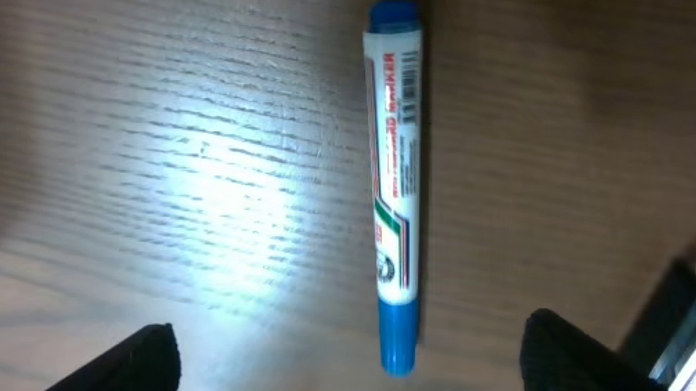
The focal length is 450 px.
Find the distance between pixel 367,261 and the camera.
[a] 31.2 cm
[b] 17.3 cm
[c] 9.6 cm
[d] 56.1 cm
b
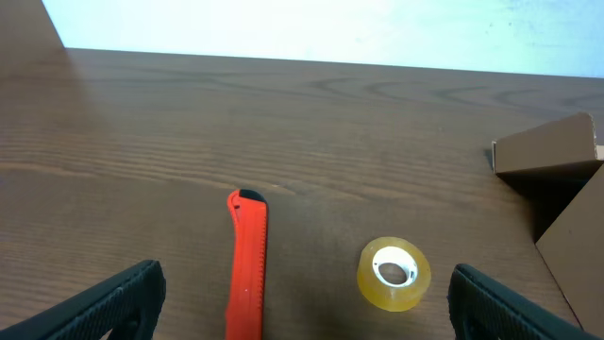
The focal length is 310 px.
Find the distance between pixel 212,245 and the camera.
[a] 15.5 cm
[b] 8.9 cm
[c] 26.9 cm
c
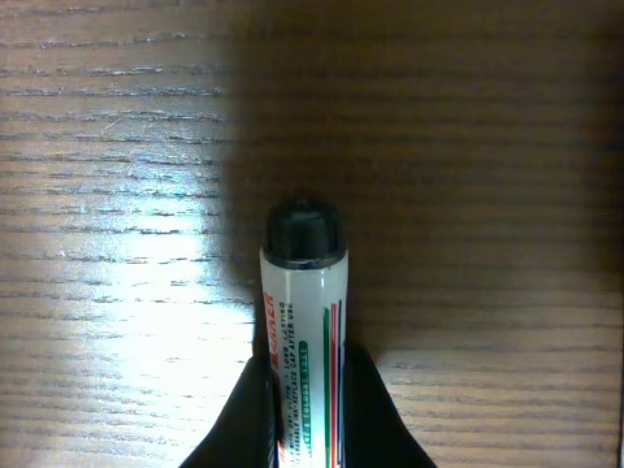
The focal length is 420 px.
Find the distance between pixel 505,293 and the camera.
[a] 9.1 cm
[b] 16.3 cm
a
